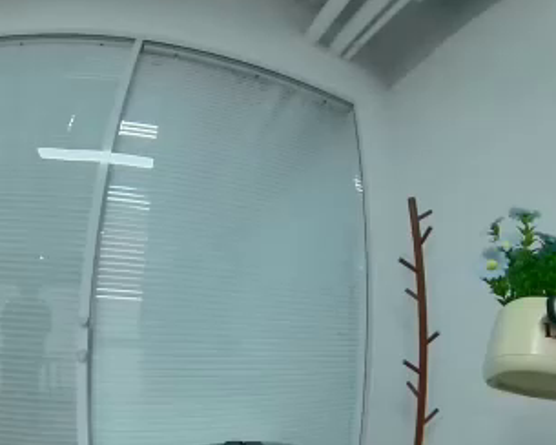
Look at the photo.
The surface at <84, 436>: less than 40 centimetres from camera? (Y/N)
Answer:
N
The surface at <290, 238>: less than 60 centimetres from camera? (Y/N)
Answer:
N
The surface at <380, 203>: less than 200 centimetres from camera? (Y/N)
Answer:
Y
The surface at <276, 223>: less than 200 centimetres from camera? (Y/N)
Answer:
Y
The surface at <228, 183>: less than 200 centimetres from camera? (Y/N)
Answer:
Y
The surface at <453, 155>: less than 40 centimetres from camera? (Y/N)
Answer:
N
